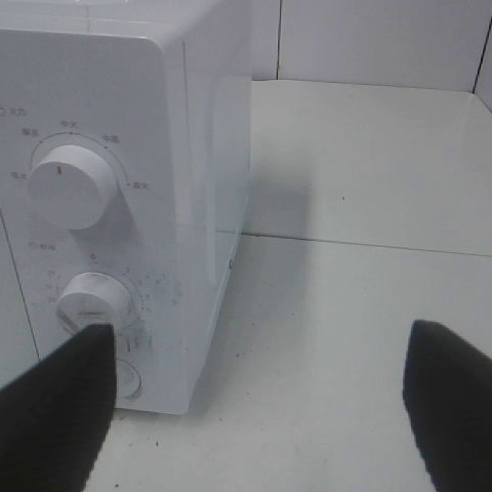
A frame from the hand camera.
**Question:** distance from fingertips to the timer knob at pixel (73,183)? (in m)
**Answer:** Distance is 0.156 m.

